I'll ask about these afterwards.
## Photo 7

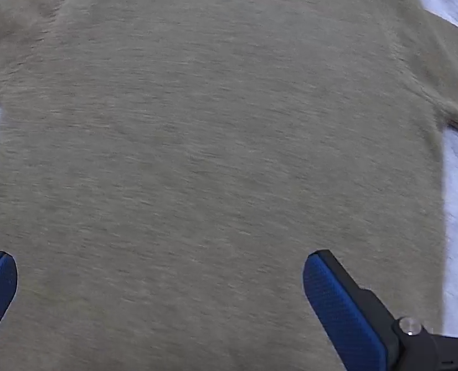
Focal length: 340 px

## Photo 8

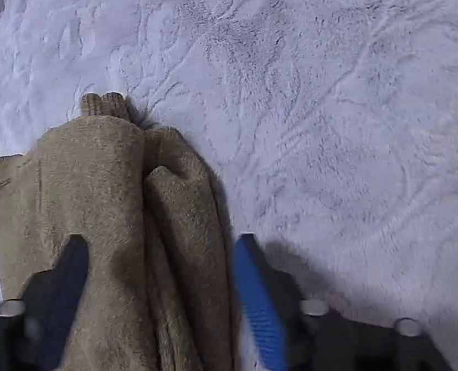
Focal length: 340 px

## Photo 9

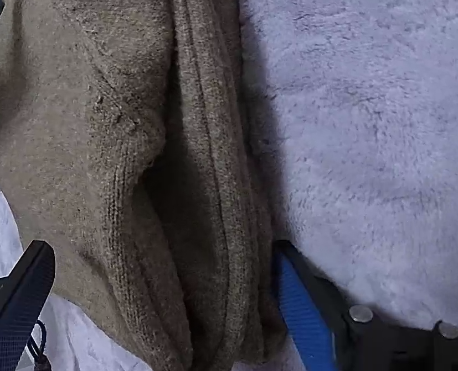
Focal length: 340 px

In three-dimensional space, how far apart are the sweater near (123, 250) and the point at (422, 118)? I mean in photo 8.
12.8 cm
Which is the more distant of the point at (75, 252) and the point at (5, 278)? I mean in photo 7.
The point at (75, 252)
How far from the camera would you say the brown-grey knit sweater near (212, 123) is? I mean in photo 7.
25.7 cm
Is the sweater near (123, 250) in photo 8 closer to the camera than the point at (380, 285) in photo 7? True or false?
True
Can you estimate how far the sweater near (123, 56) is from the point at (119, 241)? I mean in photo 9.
5.1 cm
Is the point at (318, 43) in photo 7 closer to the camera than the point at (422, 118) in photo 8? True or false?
False
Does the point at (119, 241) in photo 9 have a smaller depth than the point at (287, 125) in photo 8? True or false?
True
